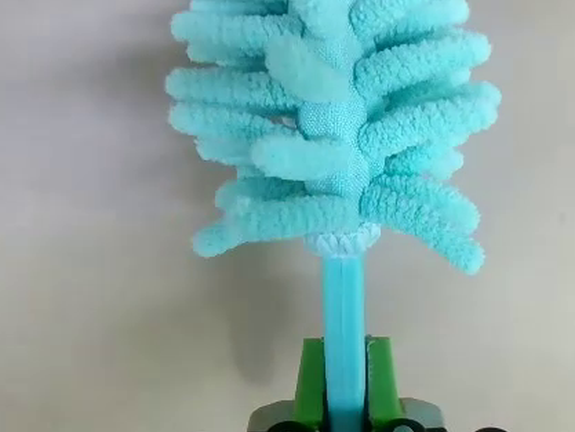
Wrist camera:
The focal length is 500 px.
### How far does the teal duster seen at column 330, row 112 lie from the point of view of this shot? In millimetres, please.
Maybe 97 millimetres.

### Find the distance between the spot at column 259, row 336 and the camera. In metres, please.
0.199 metres, roughly.

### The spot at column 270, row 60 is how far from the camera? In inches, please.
It's 3.8 inches away.

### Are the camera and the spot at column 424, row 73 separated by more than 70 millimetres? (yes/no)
Yes

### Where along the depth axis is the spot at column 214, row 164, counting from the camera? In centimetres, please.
About 17.9 centimetres from the camera.

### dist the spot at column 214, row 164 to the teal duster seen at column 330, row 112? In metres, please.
I'd say 0.090 metres.

